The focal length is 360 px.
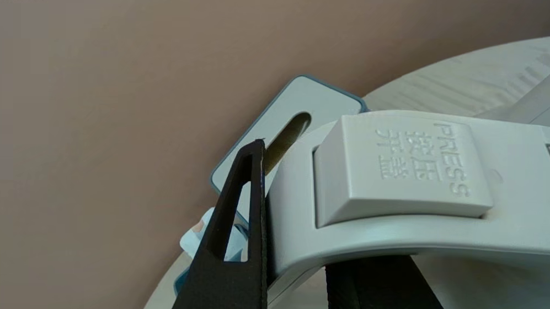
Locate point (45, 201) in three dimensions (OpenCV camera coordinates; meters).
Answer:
(-0.266, 0.055, 0.404)

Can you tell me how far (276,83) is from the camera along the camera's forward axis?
0.465 meters

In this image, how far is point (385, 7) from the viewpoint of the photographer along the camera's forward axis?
18.92 inches

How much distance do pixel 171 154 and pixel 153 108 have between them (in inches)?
2.71

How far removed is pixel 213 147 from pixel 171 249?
187 mm

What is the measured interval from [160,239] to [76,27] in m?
0.313

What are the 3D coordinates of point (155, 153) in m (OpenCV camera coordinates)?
(-0.146, -0.001, 0.438)

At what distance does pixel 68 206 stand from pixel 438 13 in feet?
1.842

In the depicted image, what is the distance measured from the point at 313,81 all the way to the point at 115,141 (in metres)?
0.246

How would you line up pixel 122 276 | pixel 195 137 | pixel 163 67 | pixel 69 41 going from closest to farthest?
pixel 69 41 → pixel 163 67 → pixel 195 137 → pixel 122 276

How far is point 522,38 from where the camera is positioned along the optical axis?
65.4 centimetres

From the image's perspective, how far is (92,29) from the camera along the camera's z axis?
0.332m

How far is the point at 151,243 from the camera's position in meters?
0.517

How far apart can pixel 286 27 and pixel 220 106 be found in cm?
12.1

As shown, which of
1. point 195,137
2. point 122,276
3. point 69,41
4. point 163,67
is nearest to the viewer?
point 69,41

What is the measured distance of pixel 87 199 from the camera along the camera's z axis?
16.86 inches

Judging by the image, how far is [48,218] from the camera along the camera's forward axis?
16.42 inches

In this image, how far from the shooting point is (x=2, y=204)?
38.1cm

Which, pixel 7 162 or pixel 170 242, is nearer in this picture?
pixel 7 162

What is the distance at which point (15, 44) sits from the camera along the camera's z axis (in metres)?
0.310

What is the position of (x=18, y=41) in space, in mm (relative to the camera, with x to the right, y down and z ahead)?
(-225, -99, 309)

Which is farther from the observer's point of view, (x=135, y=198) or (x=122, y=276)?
(x=122, y=276)

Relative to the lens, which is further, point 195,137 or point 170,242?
point 170,242
